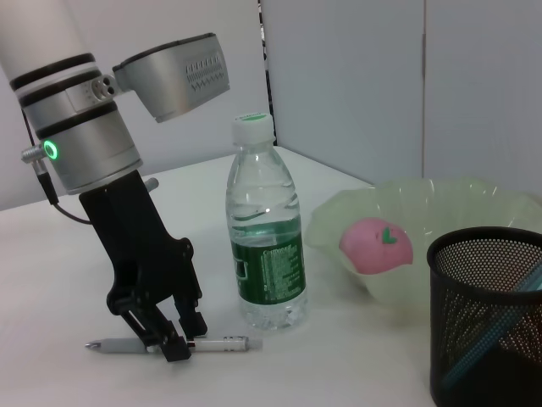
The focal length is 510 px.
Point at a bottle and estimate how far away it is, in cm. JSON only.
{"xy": [262, 203], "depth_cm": 39.2}
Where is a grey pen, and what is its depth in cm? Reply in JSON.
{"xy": [229, 343], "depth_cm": 41.5}
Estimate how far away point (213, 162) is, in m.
0.91
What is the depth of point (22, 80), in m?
0.31
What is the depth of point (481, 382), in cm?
30.7
